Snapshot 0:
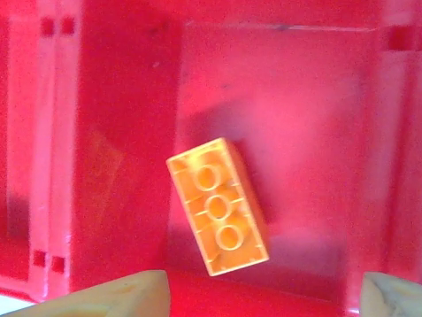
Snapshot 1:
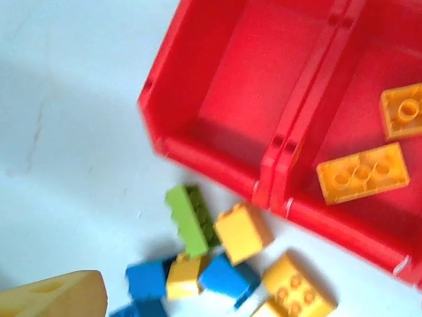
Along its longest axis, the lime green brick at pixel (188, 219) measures 65 millimeters.
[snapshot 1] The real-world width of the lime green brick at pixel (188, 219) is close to 32 millimeters.
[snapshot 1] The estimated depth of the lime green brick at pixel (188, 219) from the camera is 305 millimeters.
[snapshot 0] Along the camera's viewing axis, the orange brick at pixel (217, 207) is 177 millimeters out.
